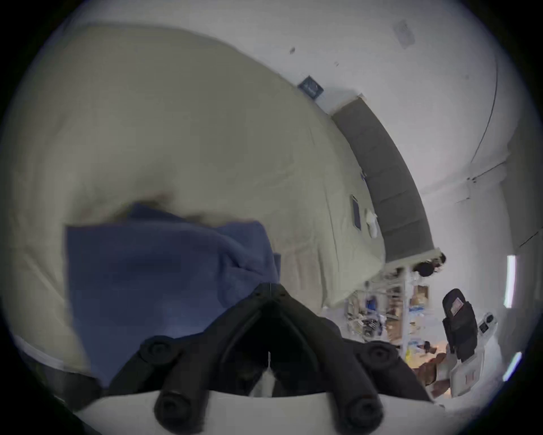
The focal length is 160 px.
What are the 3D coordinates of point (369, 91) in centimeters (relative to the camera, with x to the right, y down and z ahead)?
(77.2, -100.5, 85.4)

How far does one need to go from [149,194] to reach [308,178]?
1.123 feet

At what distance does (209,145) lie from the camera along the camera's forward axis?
0.704 feet

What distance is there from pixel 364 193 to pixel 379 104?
39.82 inches

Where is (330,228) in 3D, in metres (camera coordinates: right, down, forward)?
(0.152, 0.027, 0.398)

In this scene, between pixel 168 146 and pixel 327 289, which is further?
pixel 327 289

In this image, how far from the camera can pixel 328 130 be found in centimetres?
74.2

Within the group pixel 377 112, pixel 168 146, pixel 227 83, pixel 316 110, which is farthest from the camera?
pixel 377 112

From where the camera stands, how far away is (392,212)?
685 millimetres

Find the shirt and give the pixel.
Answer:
(146, 271)

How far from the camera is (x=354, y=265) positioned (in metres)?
0.455

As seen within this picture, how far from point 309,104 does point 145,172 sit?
0.929 meters

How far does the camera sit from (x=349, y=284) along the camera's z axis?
16.05 inches

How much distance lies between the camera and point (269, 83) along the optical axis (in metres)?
0.503

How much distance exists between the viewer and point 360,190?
706 mm

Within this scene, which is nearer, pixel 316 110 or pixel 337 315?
pixel 316 110

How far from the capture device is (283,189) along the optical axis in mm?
305

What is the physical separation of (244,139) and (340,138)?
2.574 ft
